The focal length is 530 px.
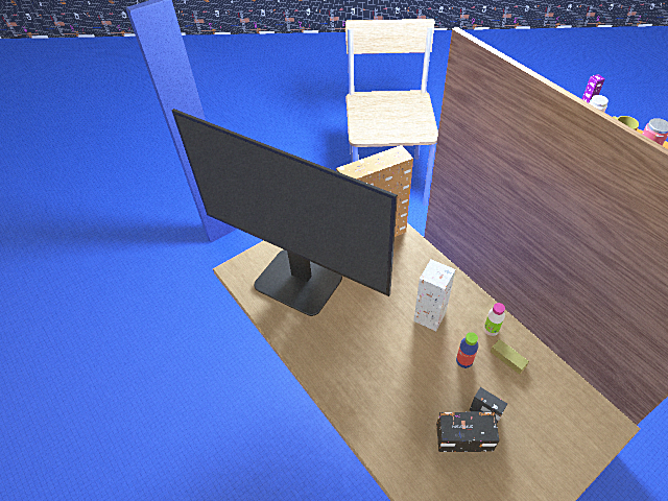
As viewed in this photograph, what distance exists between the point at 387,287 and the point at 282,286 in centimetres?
36.1

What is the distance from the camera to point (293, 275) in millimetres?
1574

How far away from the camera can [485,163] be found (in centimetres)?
178.5

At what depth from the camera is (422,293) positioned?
135.6 centimetres

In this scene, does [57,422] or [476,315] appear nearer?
[476,315]

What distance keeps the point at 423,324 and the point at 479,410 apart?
28.6 centimetres

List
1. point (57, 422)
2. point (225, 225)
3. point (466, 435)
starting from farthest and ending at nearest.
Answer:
point (225, 225), point (57, 422), point (466, 435)

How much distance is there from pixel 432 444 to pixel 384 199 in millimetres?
606

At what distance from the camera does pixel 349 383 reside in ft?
4.491

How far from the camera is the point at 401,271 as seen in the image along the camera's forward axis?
1584 mm

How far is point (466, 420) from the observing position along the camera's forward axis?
3.986 ft

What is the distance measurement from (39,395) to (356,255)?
1714 millimetres

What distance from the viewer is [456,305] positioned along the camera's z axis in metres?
1.500

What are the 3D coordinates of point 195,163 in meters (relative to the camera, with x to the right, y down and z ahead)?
(-0.354, -0.224, 1.399)

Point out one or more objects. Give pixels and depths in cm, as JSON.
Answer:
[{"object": "block", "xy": [509, 356], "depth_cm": 136.0}, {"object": "bottle", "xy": [468, 351], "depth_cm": 131.0}, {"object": "box", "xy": [467, 432], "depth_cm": 119.7}]

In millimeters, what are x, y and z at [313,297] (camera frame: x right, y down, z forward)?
(-57, 136, 1528)

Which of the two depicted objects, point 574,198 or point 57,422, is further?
point 57,422

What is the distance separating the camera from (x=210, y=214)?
1.556 meters
